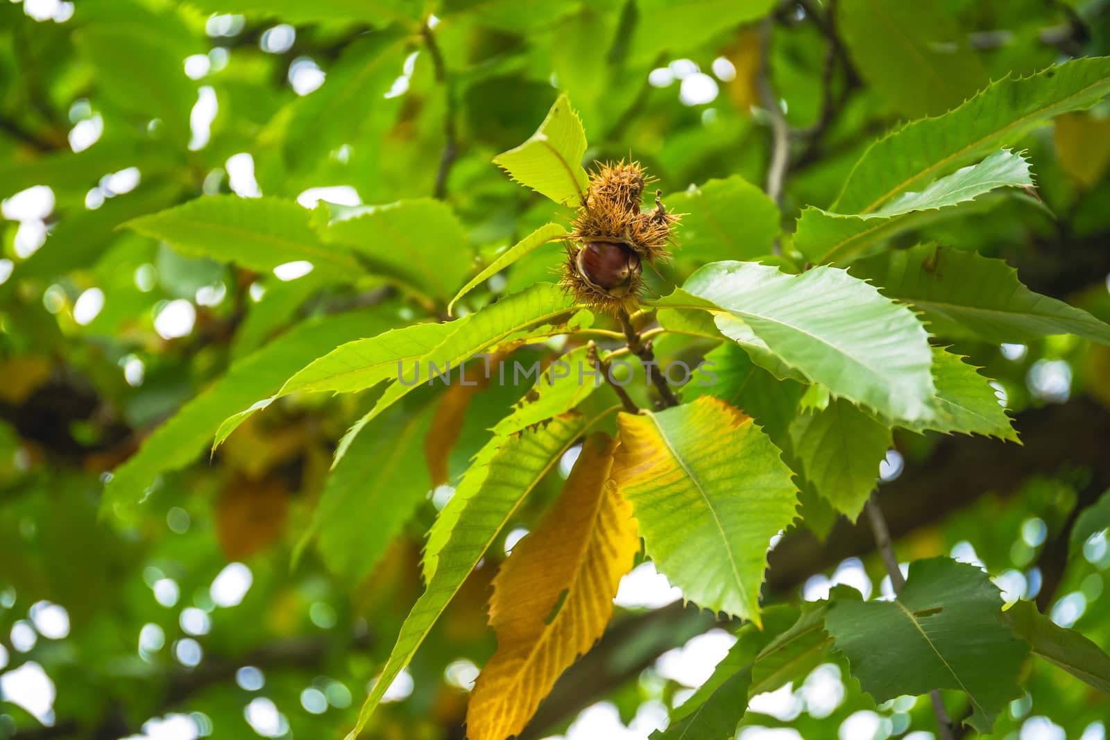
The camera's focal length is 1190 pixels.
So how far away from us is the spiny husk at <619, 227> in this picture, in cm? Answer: 39.8 cm
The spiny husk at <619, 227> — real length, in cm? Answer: 5.1 cm
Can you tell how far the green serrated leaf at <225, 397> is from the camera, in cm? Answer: 54.5 cm
